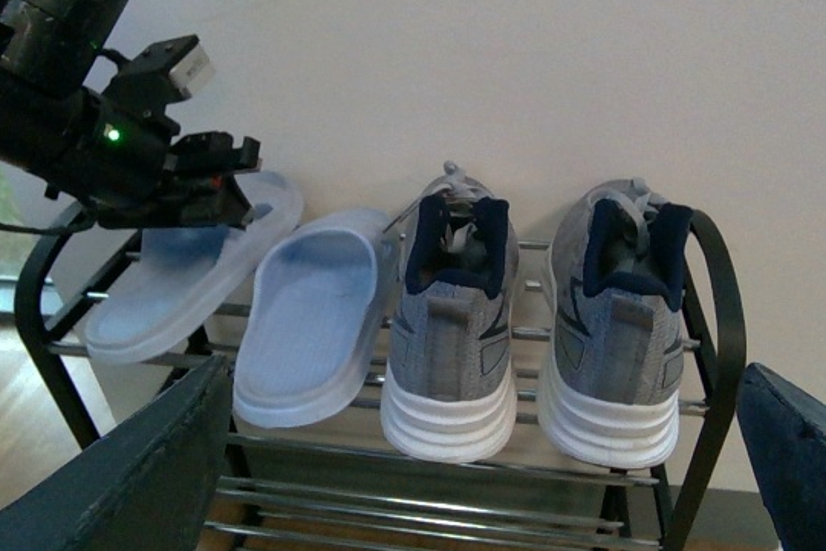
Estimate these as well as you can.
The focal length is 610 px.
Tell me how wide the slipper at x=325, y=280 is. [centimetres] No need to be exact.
10
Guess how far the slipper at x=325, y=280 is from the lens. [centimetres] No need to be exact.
52
